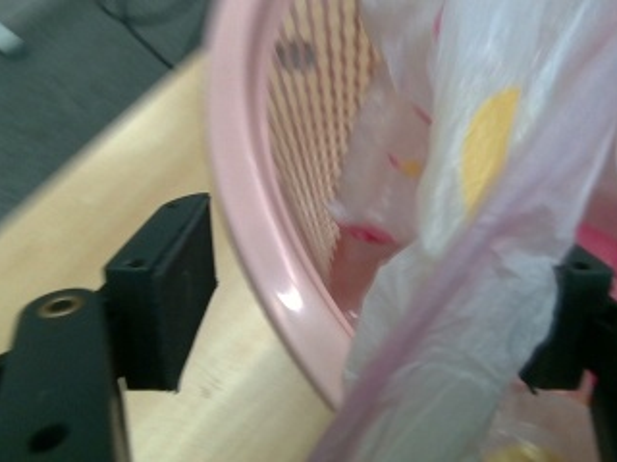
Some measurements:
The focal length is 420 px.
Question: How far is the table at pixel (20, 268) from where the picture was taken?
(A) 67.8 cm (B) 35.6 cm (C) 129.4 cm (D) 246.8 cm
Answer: (B) 35.6 cm

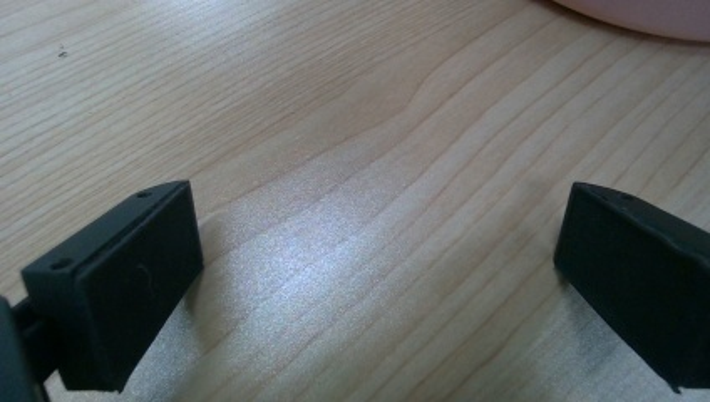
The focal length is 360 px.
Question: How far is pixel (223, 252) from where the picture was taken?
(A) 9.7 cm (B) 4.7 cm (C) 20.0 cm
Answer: (A) 9.7 cm

